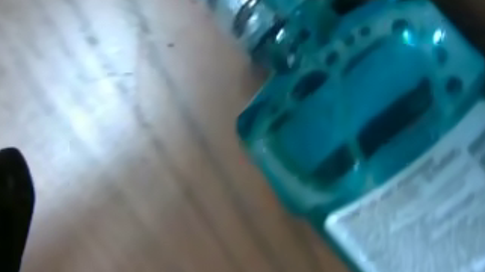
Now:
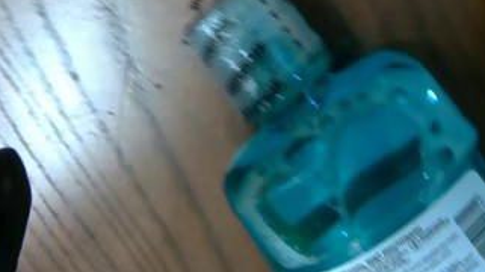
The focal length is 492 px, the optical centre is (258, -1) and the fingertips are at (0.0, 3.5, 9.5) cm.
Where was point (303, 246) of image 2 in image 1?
[318, 186]
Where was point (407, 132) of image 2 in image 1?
[415, 64]
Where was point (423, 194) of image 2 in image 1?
[435, 126]
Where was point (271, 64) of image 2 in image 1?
[274, 1]
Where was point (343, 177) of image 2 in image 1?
[353, 113]
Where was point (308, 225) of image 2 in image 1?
[321, 163]
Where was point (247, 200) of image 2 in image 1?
[259, 139]
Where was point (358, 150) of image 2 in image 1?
[367, 85]
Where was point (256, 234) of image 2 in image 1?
[271, 176]
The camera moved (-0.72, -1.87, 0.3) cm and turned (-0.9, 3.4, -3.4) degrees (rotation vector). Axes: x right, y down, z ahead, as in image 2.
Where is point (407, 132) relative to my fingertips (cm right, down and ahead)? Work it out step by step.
Match in image 1: (415, 64)
Lens distortion: small
With the camera's turn undone = (415, 64) rotated by (0.9, -3.4, 3.4) degrees = (379, 63)
Parallax in y = 63 − 132 = -69 px
Pixels from centre = 63 − (-1) = 64 px
Depth = (focal length × move down − pixels from centre × move ahead) / parallax = (492 × (-1.87) − 64 × 0.3) / (-69) = (-920.04 − 19.2) / (-69) = -939.24 / (-69) = 13.6 cm
Right of the camera = (x − centre x) × depth / focal length = (407 − 258) × 13.6 / 492 = 4.1 cm
Down from the camera = (y − centre y) × depth / focal length = (132 − (-1)) × 13.6 / 492 = 3.7 cm
Offset = (right, down, depth) − fingertips = (4.1, 3.7, 13.6) − (0.0, 3.5, 9.5) = (4.1, 0.2, 4.1) cm
Would closing now pinch that exact spot? no
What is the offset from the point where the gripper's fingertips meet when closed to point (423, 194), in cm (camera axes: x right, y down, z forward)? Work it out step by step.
Match in image 1: (435, 126)
Lens distortion: small
With the camera's turn undone = (435, 126) rotated by (0.9, -3.4, 3.4) degrees = (395, 125)
Parallax in y = 125 − 194 = -69 px
Pixels from centre = 125 − (-1) = 126 px
Depth = (focal length × move down − pixels from centre × move ahead) / parallax = (492 × (-1.87) − 126 × 0.3) / (-69) = (-920.04 − 37.8) / (-69) = -957.84 / (-69) = 13.9 cm
Right of the camera = (x − centre x) × depth / focal length = (423 − 258) × 13.9 / 492 = 4.7 cm
Down from the camera = (y − centre y) × depth / focal length = (194 − (-1)) × 13.9 / 492 = 5.5 cm
Offset = (right, down, depth) − fingertips = (4.7, 5.5, 13.9) − (0.0, 3.5, 9.5) = (4.7, 2.0, 4.4) cm
Would closing now pinch that exact spot? no
